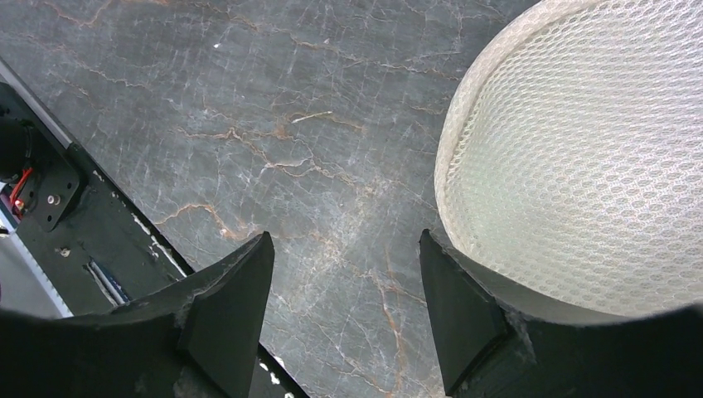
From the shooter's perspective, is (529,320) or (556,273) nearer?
(529,320)

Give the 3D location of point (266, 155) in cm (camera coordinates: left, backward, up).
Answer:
(6.5, -28.2, 3.5)

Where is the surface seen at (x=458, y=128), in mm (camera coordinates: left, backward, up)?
(-62, -202, 41)

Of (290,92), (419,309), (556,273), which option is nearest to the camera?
(556,273)

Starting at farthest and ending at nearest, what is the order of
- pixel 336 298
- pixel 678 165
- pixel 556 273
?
1. pixel 336 298
2. pixel 556 273
3. pixel 678 165

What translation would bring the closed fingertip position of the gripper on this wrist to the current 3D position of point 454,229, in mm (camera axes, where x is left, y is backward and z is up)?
(-61, -54, 0)

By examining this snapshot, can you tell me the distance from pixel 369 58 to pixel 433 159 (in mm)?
89

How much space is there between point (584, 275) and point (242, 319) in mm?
140

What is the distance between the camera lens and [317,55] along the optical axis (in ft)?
0.899

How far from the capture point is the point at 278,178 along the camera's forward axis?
0.904 feet

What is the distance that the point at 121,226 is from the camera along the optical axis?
0.327 metres

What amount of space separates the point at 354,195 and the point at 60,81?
358mm

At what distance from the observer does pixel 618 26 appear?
0.155 meters

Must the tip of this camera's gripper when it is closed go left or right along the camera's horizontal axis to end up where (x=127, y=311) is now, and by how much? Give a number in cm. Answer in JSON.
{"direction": "left", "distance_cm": 4.3}

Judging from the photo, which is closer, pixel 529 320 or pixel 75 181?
pixel 529 320

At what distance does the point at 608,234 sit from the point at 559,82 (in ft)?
0.241

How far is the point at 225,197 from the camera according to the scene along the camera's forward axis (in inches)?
11.46

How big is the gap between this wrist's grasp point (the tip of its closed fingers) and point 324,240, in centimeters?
11.0

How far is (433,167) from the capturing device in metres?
0.236

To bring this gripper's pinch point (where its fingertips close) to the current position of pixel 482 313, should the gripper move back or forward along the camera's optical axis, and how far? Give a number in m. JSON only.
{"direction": "back", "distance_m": 0.070}

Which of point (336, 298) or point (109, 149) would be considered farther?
point (109, 149)

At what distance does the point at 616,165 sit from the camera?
149mm

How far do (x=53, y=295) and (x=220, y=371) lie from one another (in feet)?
1.211

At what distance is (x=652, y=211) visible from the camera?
13.9cm

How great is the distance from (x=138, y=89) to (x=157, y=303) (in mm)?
330

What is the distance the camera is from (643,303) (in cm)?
13.9

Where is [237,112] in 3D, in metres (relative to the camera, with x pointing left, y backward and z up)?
(0.092, -0.295, 0.072)
